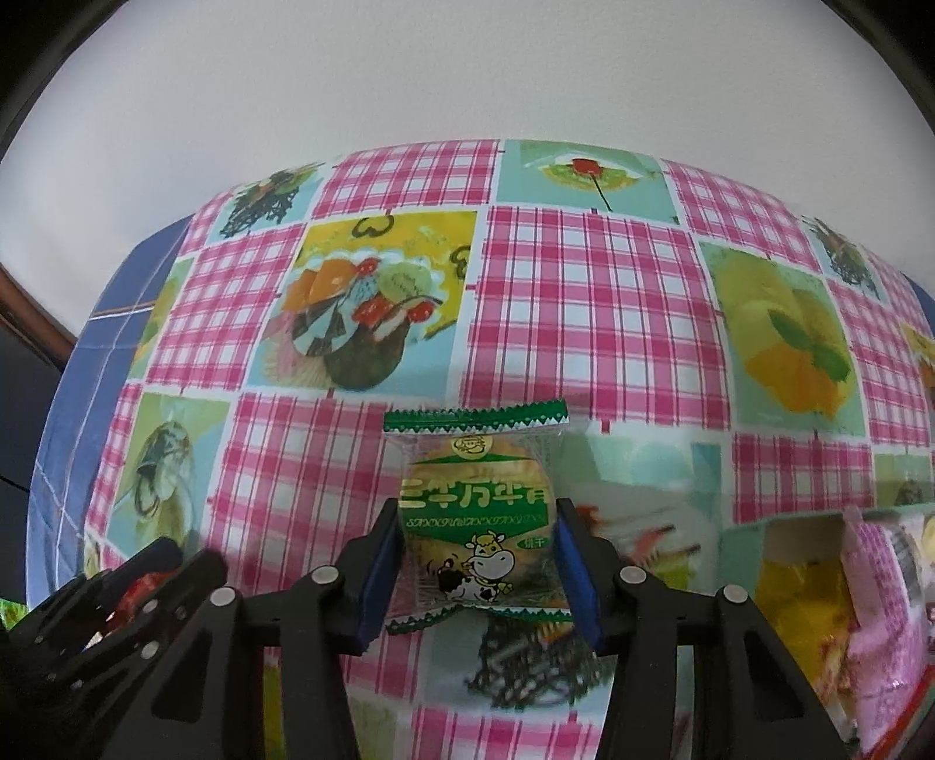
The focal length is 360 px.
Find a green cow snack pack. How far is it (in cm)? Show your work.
Location: (475, 489)
Opposite edges: (400, 517), (555, 514)
Size in pixels = √((555 - 400)² + (517 - 514)²) = 155 px
True size ≈ 4.8 cm
Depth = focal length × true size / size in pixels = 360 × 4.8 / 155 = 11.1 cm
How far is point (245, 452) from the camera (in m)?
0.156
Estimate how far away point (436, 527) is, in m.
0.104
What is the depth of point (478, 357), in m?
0.157
